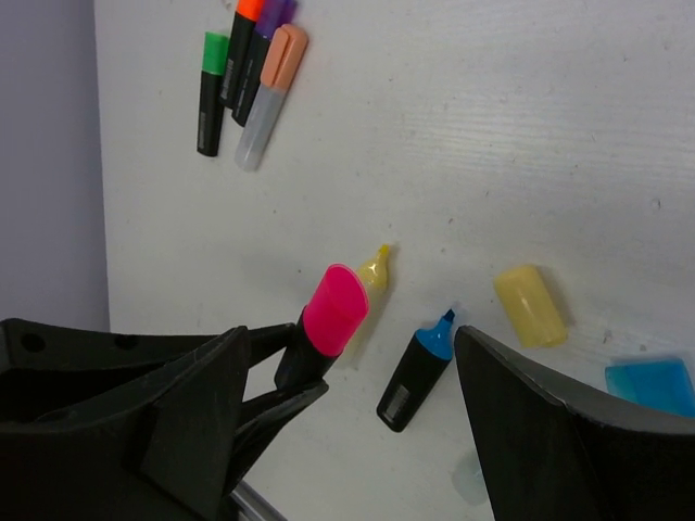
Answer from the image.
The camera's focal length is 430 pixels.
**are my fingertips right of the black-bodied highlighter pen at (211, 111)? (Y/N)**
Y

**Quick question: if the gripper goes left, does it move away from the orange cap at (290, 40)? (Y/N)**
N

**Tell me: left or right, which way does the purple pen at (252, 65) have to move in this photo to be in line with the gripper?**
right

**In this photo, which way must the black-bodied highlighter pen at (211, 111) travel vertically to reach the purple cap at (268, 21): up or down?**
up

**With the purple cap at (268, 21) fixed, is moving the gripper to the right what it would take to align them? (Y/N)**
N

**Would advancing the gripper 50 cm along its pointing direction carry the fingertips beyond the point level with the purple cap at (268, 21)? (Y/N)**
Y

